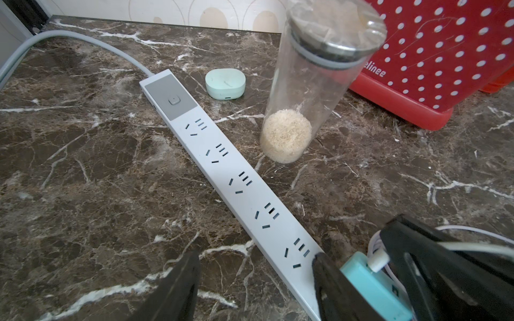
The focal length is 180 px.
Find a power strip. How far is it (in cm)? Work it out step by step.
Location: (222, 167)
Endpoints: (226, 204), (261, 178)
Span in the image = sqrt((261 - 226)^2 + (204 - 178)^2) = 44 px
Real span: about 4.5 cm
Distance = focal length * real span / span in the image = 180 * 4.5 / 44 = 18.4 cm
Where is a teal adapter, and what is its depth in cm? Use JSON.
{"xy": [369, 286], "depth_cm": 12.6}
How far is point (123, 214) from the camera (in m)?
0.194
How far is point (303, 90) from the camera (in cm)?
14.0
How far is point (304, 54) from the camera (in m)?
0.118
